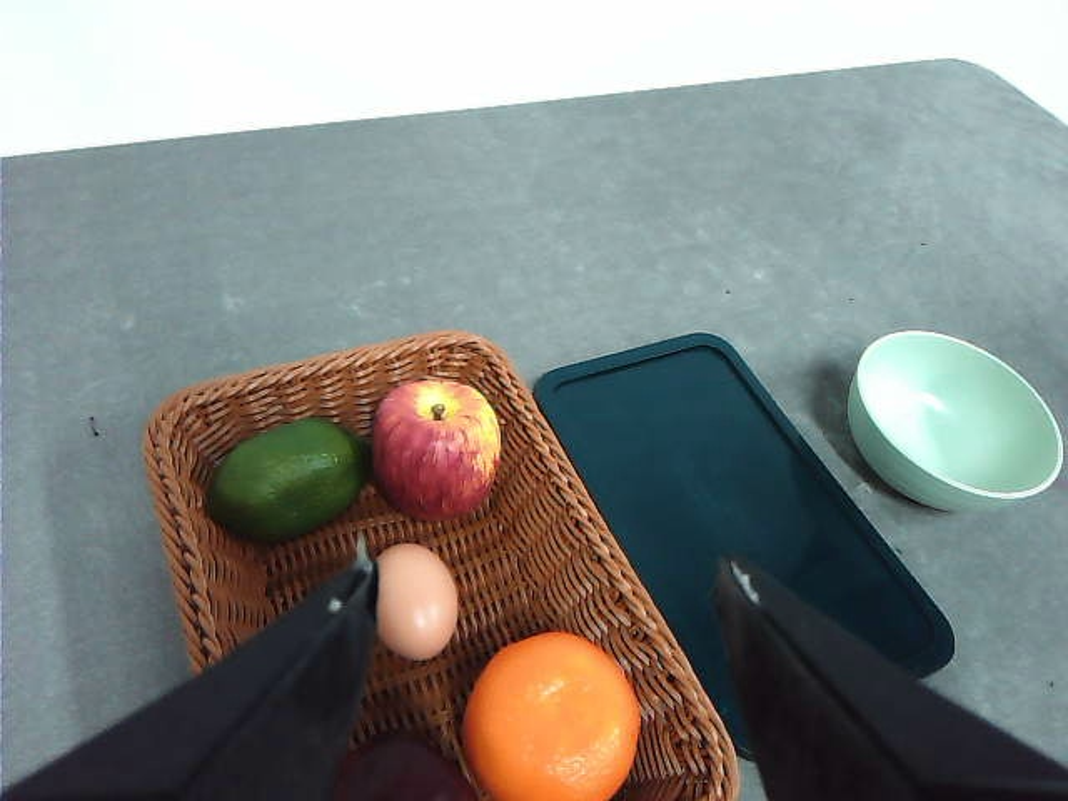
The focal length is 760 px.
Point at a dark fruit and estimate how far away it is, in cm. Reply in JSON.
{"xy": [401, 773], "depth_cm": 29.8}
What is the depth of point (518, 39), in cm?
71.7
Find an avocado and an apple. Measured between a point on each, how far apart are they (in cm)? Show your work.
Avocado: pixel (289, 478), depth ≈ 38.3 cm
Apple: pixel (438, 448), depth ≈ 38.8 cm
Difference in the image plane ≈ 7.5 cm
Depth difference = 38.8 − 38.3 = 0.5 cm
Straight-line distance = √(difference in the image plane² + depth difference²) = √(7.5² + 0.5²) = 7.5 cm
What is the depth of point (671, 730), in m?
0.34
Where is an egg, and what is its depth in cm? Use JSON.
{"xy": [416, 601], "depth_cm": 36.5}
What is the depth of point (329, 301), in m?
0.55
